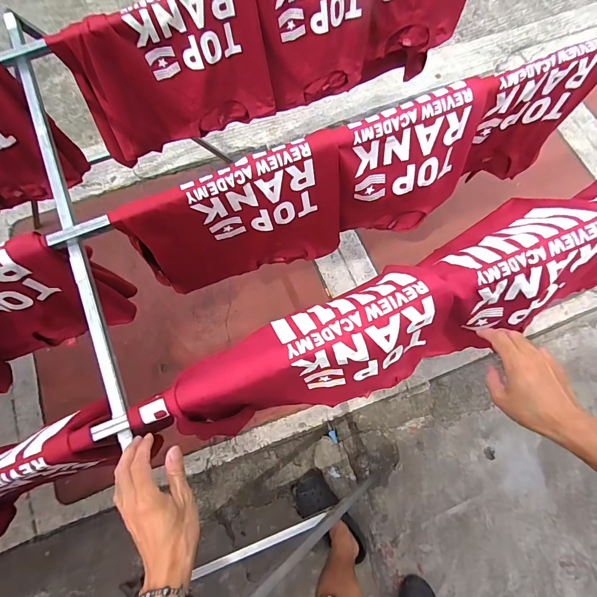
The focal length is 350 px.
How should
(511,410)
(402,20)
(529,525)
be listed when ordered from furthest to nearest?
(529,525), (402,20), (511,410)

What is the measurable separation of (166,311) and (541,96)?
47.11 inches

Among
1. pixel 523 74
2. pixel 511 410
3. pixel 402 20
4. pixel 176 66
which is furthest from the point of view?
pixel 402 20

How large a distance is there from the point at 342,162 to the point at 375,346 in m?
0.35

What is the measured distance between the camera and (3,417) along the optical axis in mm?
1152

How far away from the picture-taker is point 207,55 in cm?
83.0

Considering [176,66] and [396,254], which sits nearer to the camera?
[176,66]

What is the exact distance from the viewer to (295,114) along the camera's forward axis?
151.4 cm

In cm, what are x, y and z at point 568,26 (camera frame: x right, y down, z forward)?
(126.9, -127.6, 165.3)

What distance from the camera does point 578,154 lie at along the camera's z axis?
1.51 m

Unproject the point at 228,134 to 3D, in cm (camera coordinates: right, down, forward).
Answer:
(-29.9, -70.3, 150.3)

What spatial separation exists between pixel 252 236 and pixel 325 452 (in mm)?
738

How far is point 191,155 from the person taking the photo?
1.49 m

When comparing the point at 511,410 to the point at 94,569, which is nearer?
the point at 511,410

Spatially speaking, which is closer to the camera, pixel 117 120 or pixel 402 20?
pixel 117 120

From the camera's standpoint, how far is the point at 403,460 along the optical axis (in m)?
1.12

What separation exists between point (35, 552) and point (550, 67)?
175.3 cm

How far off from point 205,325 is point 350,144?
840 mm

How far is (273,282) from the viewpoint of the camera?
51.25 inches

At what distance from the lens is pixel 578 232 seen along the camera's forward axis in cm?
55.5

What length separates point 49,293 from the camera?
68.3 centimetres

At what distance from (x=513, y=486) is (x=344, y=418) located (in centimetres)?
56.4

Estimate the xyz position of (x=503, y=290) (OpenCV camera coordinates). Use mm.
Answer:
(330, -14, 567)
